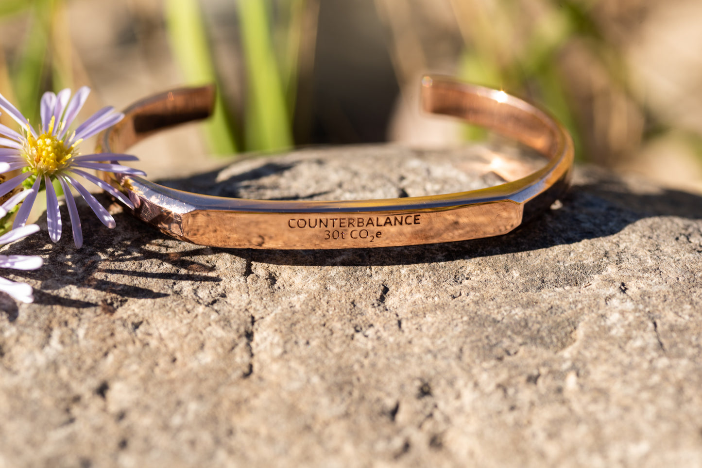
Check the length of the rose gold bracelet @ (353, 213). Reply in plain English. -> I'd say 6.2 centimetres.
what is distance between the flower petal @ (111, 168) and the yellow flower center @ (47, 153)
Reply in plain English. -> Straight line: 1.0 centimetres.
